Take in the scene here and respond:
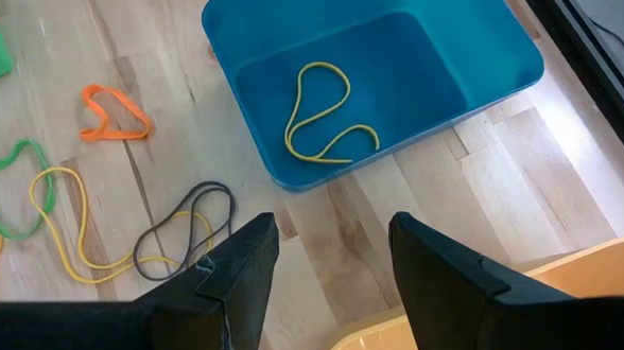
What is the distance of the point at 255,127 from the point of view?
252 millimetres

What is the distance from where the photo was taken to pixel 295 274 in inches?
9.07

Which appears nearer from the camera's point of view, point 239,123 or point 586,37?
point 239,123

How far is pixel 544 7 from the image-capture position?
301mm

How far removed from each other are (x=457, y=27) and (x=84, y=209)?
295 mm

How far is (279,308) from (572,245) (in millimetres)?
218

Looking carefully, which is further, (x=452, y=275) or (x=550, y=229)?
(x=550, y=229)

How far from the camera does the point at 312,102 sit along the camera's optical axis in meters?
0.260

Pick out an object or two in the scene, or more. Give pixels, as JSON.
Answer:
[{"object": "dark band", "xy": [186, 232]}, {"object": "single yellow band", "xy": [324, 112]}]

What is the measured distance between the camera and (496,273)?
7.0cm

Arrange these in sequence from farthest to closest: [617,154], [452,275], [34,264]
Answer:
[617,154]
[34,264]
[452,275]

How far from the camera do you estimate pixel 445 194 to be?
256mm

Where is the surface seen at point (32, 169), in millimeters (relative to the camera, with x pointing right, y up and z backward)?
(-189, 4, -228)

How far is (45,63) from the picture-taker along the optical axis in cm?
24.8

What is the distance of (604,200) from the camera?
0.880 feet

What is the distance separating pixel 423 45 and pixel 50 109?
0.288m

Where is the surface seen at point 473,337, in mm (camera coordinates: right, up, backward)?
(30, -31, -65)

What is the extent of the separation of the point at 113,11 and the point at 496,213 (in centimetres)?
33.1
